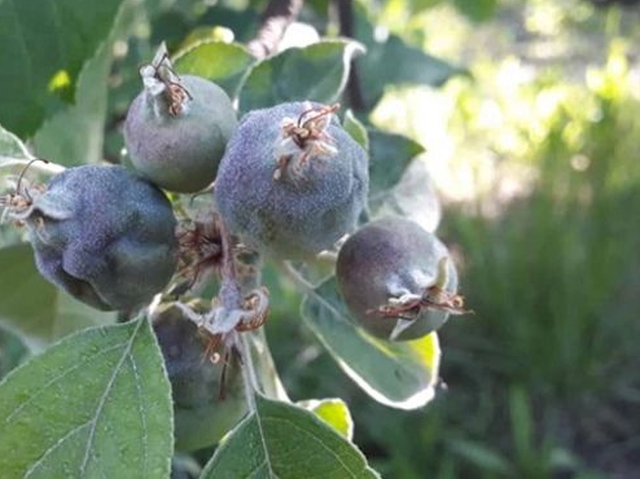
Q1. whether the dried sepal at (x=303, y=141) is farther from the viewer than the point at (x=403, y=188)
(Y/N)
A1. N

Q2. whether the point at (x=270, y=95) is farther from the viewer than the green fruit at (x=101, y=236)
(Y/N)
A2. Y

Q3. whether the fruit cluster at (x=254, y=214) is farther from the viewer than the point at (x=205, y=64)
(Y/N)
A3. N

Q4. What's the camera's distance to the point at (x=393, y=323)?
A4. 25.8 cm

